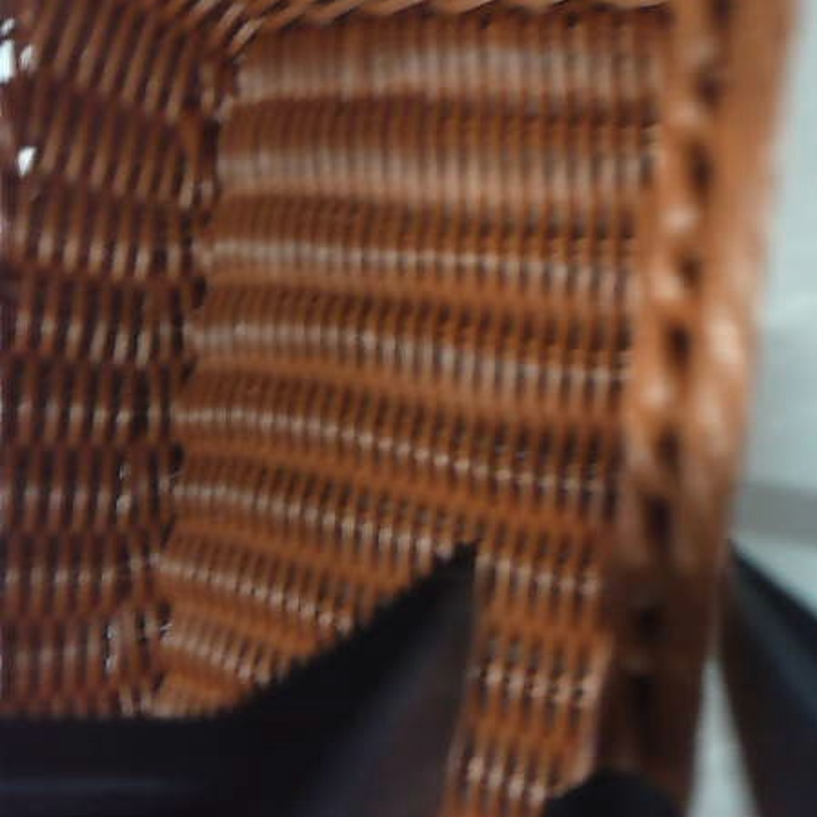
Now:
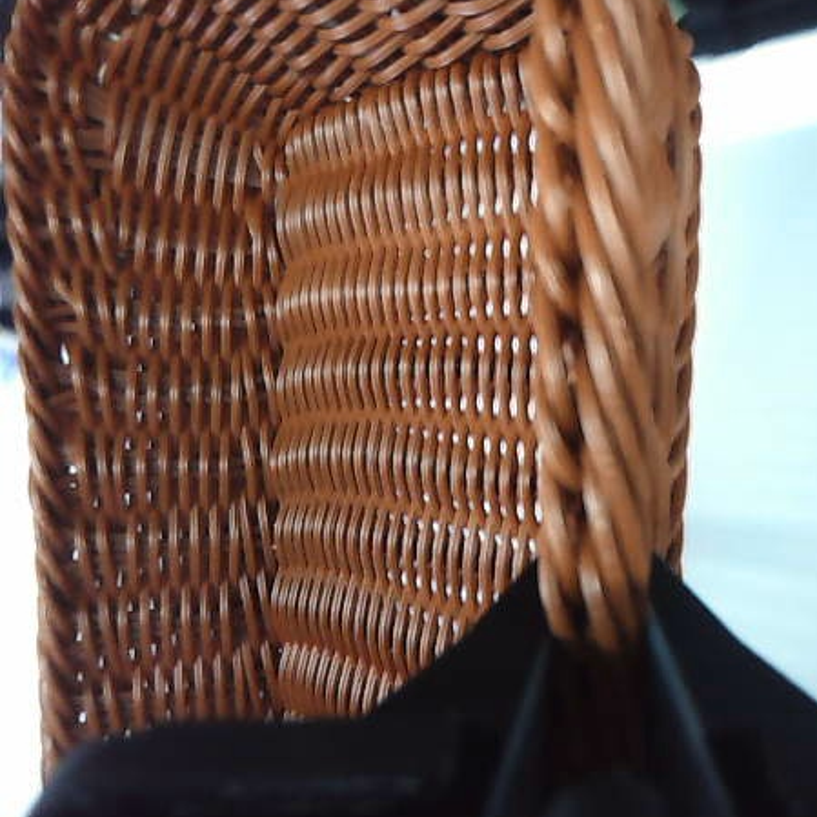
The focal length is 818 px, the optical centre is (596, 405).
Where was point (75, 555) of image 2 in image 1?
out of view
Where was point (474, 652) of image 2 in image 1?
on the gripper
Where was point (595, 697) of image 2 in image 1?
moved
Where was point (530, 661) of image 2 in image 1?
on the gripper
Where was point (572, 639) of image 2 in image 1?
on the gripper
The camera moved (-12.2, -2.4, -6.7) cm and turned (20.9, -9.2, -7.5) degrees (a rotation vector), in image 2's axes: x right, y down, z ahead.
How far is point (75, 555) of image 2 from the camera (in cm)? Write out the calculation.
Same point in image 1: out of view, so can't triangulate
Depth ~ 21.3 cm
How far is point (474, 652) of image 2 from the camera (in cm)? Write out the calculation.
Same point in image 1: it moves with the camera, so can't triangulate
Depth ~ 9.3 cm
